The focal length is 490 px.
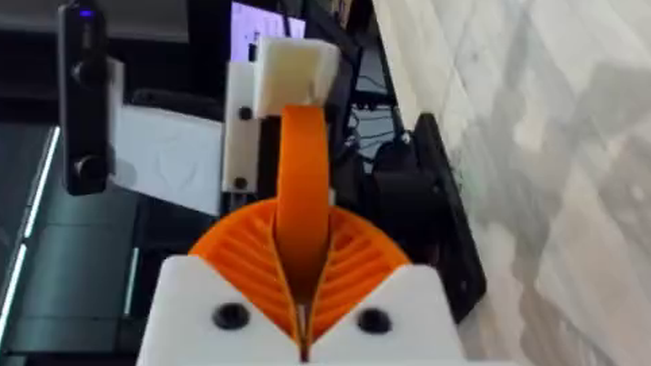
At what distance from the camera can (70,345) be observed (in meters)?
2.686

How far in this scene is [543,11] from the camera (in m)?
0.323

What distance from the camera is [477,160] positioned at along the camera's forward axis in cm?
40.2

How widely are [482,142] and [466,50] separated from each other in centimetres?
8.8

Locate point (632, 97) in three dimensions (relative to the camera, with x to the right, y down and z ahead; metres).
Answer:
(0.147, -0.041, 0.248)

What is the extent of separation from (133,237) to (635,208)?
3.266 meters

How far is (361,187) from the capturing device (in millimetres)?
403

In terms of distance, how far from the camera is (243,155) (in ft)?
0.887

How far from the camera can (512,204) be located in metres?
0.348

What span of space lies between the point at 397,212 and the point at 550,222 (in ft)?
0.452

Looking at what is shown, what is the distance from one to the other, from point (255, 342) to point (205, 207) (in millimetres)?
210

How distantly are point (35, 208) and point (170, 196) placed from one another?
10.101ft

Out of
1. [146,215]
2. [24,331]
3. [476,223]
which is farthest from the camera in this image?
[146,215]

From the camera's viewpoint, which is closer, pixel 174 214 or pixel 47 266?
pixel 47 266

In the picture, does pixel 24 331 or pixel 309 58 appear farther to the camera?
pixel 24 331

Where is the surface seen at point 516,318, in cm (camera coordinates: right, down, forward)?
(12.5, 8.9, 33.6)

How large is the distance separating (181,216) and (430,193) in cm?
319.3

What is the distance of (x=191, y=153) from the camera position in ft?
0.986

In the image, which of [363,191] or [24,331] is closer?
[363,191]

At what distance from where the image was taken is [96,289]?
113.66 inches

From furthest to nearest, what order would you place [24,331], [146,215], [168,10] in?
1. [146,215]
2. [168,10]
3. [24,331]

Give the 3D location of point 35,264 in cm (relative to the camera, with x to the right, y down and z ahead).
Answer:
(-173.6, 48.7, 284.8)

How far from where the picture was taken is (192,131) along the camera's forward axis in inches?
11.75
